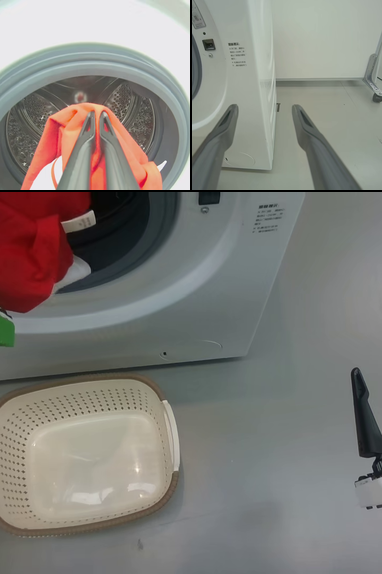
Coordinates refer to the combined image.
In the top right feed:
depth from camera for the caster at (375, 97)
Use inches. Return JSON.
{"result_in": 33.9}
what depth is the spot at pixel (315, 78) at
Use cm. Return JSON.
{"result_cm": 95.7}
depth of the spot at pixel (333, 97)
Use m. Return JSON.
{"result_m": 0.919}
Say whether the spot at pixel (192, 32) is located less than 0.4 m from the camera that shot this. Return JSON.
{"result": true}
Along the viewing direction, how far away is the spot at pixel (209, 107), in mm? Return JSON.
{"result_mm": 324}
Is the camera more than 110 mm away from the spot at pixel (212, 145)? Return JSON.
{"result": false}
